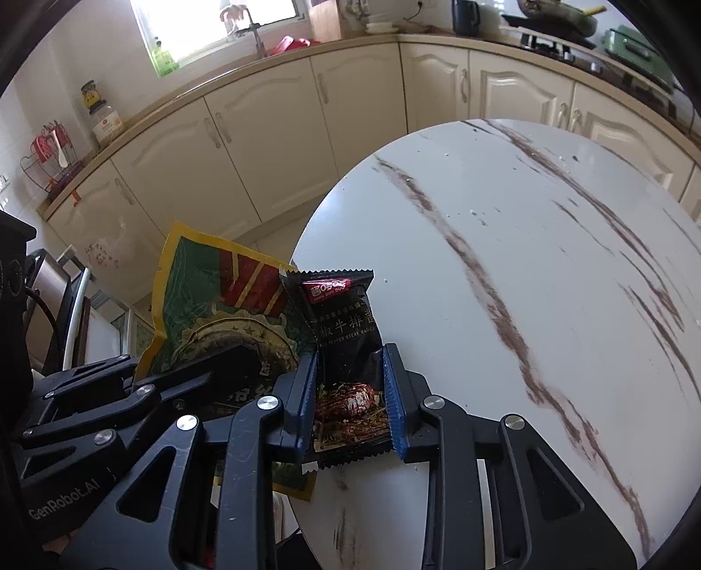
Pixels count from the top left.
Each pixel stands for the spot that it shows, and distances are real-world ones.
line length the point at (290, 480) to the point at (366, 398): 52 millimetres.
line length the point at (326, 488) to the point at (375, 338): 75 millimetres.
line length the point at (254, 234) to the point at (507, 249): 1318 millimetres.
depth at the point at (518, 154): 221 millimetres.
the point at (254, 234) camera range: 1316 millimetres.
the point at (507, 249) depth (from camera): 155 millimetres.
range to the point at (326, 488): 97 millimetres.
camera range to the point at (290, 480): 94 millimetres.
